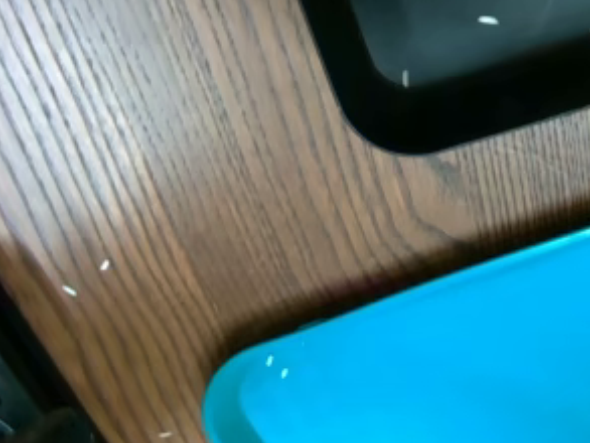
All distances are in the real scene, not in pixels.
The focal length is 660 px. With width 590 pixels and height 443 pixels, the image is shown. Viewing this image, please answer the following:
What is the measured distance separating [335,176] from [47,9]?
11.8 cm

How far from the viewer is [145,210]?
28.3cm

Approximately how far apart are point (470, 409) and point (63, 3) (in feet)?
0.812

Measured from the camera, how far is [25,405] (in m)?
0.308

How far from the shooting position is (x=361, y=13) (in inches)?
8.94

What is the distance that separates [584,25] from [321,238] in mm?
134

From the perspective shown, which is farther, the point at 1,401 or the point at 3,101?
the point at 1,401

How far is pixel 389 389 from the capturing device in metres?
0.313

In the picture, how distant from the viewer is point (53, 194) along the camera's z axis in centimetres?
28.4

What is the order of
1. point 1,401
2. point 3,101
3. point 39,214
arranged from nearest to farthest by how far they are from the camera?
point 3,101 → point 39,214 → point 1,401

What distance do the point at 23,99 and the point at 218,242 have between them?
9.1cm

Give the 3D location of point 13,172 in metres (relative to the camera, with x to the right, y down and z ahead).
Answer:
(-0.109, -0.020, 0.281)

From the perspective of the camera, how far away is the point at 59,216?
0.949ft

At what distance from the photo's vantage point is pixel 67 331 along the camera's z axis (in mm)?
320

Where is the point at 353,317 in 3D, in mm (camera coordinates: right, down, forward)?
(26, 41, 282)

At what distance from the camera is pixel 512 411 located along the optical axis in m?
0.312

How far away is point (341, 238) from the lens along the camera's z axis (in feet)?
0.912

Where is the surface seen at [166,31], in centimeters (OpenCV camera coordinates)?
(-4.5, -6.8, 24.5)

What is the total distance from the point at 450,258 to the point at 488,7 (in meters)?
0.107

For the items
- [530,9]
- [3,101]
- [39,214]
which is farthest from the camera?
[39,214]

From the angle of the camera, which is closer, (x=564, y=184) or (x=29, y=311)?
(x=564, y=184)

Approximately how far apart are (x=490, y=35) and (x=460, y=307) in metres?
0.122

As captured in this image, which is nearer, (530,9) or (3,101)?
(530,9)
